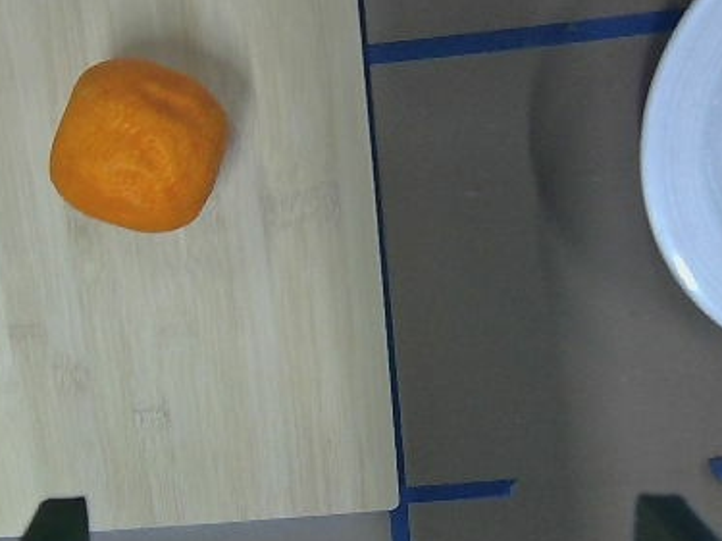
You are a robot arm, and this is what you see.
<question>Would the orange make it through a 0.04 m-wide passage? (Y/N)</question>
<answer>N.</answer>
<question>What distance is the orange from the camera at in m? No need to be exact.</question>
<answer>0.37 m.</answer>
